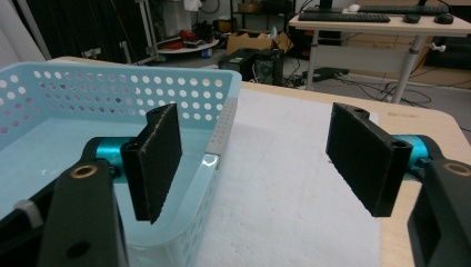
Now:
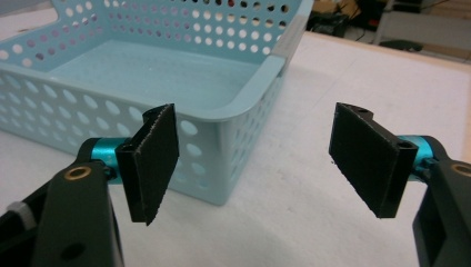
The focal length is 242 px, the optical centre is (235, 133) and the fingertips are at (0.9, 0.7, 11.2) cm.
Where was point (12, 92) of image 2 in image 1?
out of view
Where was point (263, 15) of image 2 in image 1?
[200, 88]
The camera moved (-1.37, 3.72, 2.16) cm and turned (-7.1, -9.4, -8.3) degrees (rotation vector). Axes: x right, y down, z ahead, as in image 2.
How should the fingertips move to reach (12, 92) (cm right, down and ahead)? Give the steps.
Match in image 1: out of view, so can't triangulate
Depth ≈ 17.2 cm
Right of the camera = (x - centre x) × depth / focal length = (12 - 235) × 17.2 / 242 = -15.8 cm
Down from the camera = (y - centre y) × depth / focal length = (92 - 133) × 17.2 / 242 = -2.9 cm
Offset = (right, down, depth) - fingertips = (-15.8, -2.9, 17.2) - (0.9, 0.7, 11.2) = (-16.7, -3.6, 6.0) cm
Between the fingers? no
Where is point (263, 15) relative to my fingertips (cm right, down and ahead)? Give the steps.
Match in image 1: (200, 88)
Lens distortion: small
Without the rotation = (200, 88) rotated by (7.1, 9.4, 8.3) degrees = (249, 55)
Shift in y = 55 - 15 = 40 px
Pixels from centre = 55 - 133 = -78 px
Depth = (focal length × move down - pixels from centre × move ahead) / shift = (242 × 3.72 - (-78) × 2.16) / 40 = (900.24 - (-168.48)) / 40 = 1068.72 / 40 = 26.7 cm
Right of the camera = (x - centre x) × depth / focal length = (263 - 235) × 26.7 / 242 = 3.1 cm
Down from the camera = (y - centre y) × depth / focal length = (15 - 133) × 26.7 / 242 = -13.0 cm
Offset = (right, down, depth) - fingertips = (3.1, -13.0, 26.7) - (0.9, 0.7, 11.2) = (2.2, -13.7, 15.5) cm
Between the fingers? no
